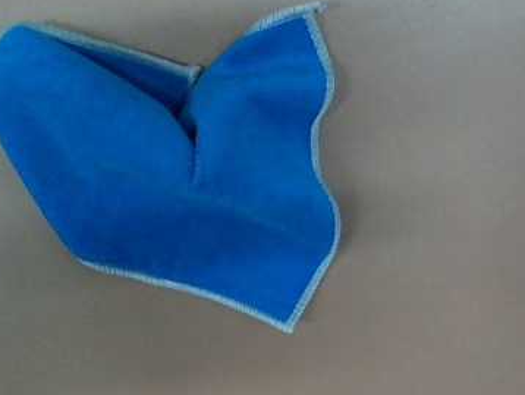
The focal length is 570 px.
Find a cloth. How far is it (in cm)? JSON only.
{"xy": [176, 168], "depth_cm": 29.0}
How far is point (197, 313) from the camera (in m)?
0.402
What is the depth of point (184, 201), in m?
0.360
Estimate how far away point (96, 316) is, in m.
0.403
